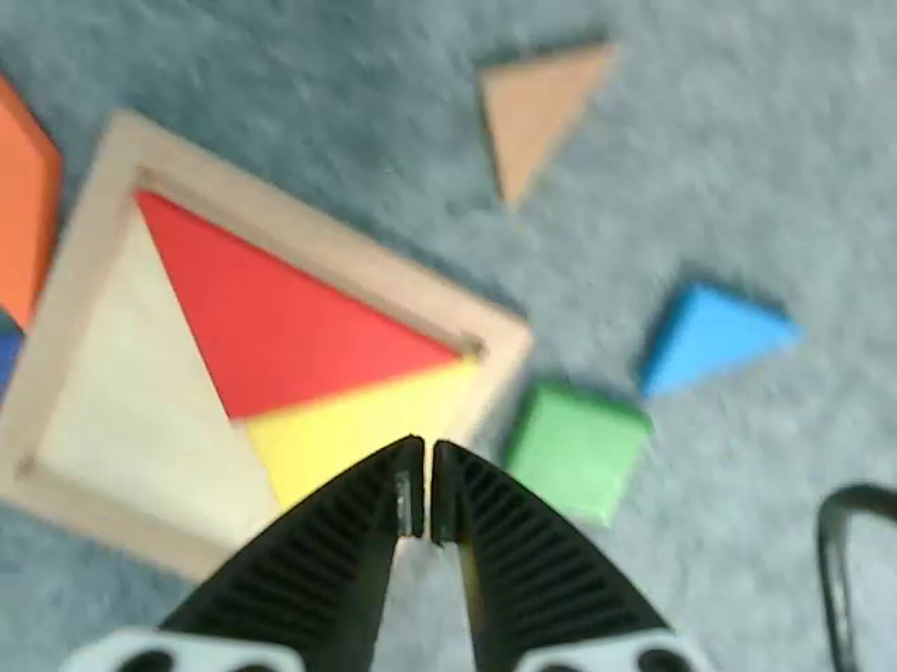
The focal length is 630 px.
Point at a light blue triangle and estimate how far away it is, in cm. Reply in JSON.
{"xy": [707, 338], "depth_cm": 17.4}
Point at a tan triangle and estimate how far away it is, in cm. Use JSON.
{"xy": [533, 107], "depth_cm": 15.7}
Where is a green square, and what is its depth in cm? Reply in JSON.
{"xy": [579, 451], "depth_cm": 18.4}
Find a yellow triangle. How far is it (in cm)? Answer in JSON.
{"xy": [356, 429], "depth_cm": 18.1}
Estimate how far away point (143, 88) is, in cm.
16.3
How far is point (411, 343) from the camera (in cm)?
17.4
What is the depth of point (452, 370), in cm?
17.7
